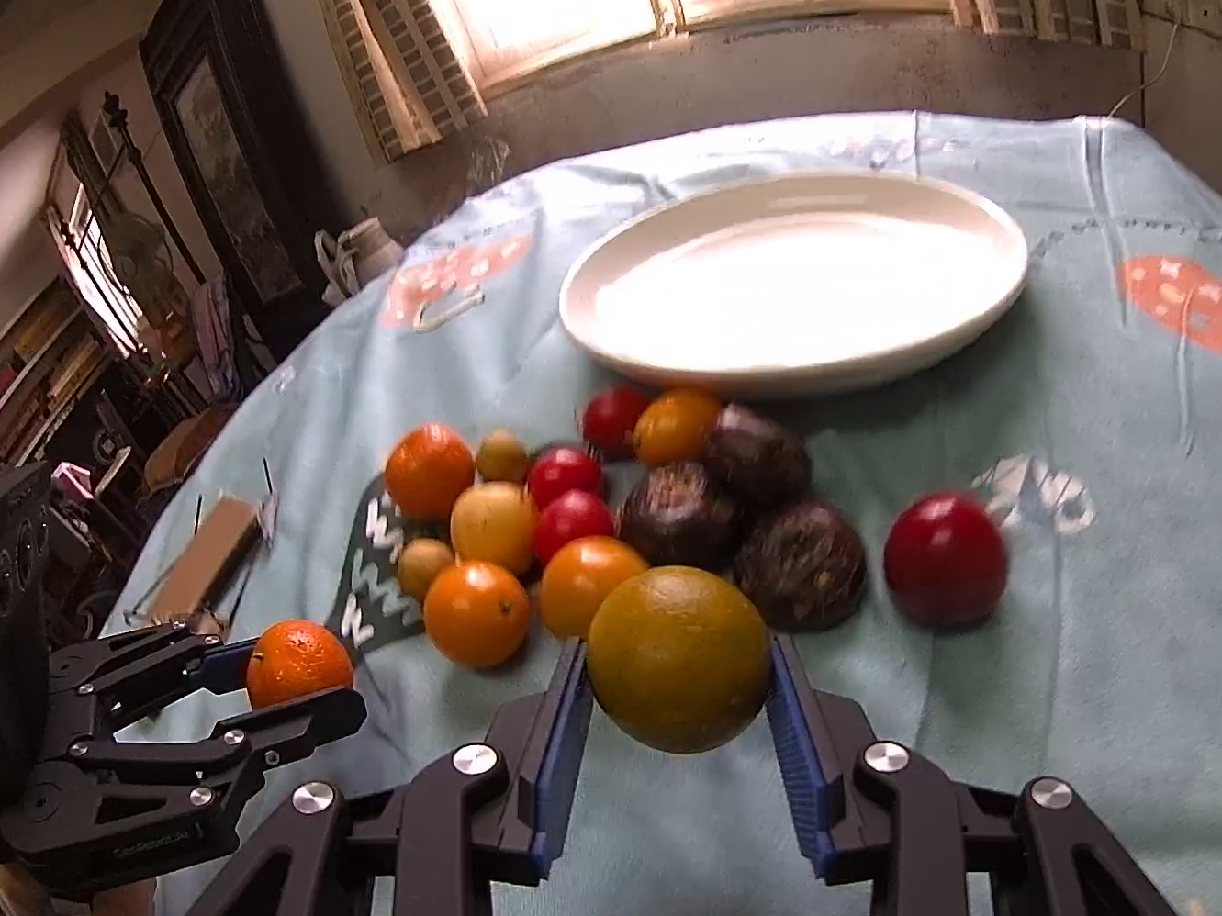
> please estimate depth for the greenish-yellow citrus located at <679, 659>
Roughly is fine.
Approximately 10 cm.
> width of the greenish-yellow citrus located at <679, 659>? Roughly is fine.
Approximately 4 cm.
